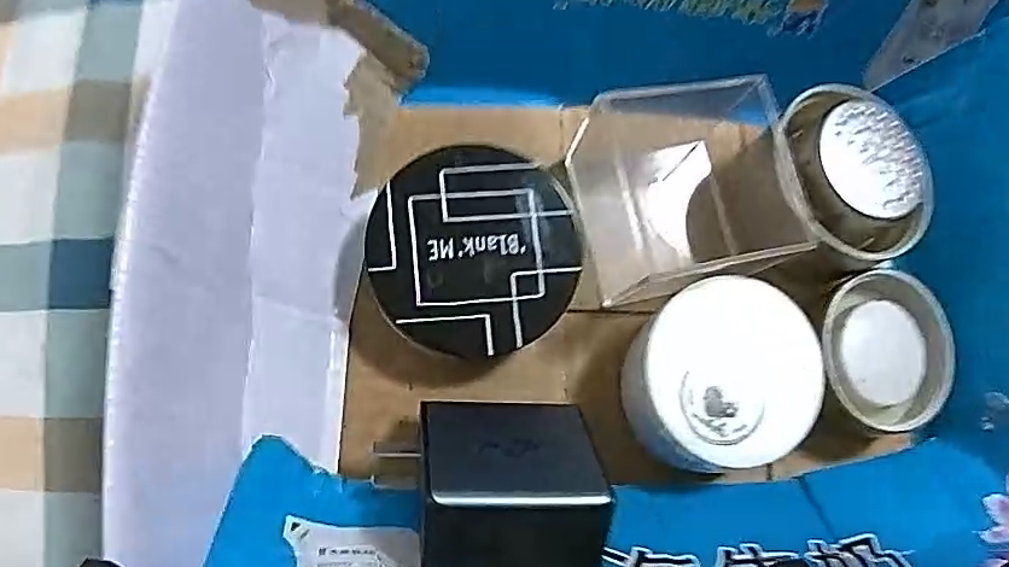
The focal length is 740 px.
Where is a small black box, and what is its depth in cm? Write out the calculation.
Position in the image: (519, 498)
Endpoints: (421, 489), (611, 489)
Apparent span = 611 - 421 = 190 px
True span ≈ 5.3 cm
Distance from the camera = focal length · true span / apparent span = 740 · 5.3 / 190 = 20.6 cm
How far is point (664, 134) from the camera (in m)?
0.283
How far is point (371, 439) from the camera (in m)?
0.260
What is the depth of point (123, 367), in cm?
16.1
